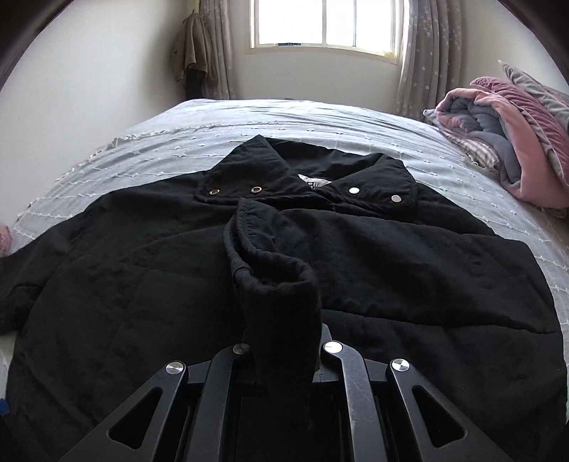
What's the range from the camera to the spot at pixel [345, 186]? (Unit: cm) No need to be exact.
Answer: 22
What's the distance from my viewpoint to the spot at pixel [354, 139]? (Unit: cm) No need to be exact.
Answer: 44
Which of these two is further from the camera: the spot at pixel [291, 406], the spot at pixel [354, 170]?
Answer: spot at pixel [354, 170]
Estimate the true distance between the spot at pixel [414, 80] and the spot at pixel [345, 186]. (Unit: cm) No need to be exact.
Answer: 186
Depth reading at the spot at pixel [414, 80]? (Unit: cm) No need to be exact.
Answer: 115
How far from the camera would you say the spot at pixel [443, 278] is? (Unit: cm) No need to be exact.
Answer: 12
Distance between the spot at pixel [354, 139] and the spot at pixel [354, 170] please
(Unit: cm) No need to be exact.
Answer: 25
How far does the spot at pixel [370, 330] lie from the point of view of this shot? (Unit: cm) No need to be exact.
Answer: 10
